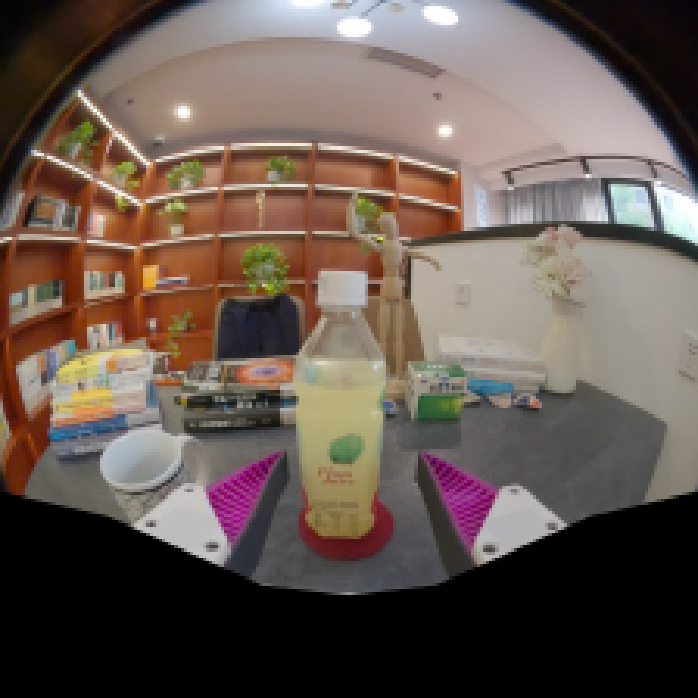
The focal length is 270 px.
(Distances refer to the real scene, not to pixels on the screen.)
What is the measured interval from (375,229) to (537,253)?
1.98m

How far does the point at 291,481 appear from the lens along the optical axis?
269 millimetres

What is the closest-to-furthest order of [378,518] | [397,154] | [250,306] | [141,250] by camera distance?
[378,518], [250,306], [141,250], [397,154]

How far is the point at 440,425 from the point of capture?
39.0 cm

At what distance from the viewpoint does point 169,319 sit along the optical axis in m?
2.10

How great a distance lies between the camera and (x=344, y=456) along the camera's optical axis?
14.4cm

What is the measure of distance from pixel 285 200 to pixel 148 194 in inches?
54.53

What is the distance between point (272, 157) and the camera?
1843 millimetres

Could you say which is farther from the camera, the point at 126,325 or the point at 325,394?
the point at 126,325

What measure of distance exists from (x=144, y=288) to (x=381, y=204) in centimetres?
237.7

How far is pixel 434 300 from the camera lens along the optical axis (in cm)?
122.8

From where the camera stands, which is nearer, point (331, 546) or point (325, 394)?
point (325, 394)

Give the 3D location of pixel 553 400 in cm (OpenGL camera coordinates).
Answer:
(41.8, -10.9, -43.8)

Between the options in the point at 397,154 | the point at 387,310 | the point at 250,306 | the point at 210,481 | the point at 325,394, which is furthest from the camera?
the point at 397,154

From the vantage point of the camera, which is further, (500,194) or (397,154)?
(500,194)

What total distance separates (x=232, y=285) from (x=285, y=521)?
7.442 ft

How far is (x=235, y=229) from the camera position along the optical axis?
2098 mm

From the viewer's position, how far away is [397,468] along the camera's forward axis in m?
0.29

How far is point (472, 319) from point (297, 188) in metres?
1.91

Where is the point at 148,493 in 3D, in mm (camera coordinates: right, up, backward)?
(-133, -96, -118)

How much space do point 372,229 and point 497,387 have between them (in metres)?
2.13

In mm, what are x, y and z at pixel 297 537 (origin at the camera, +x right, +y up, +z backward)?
(-47, -167, -193)

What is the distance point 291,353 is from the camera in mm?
966
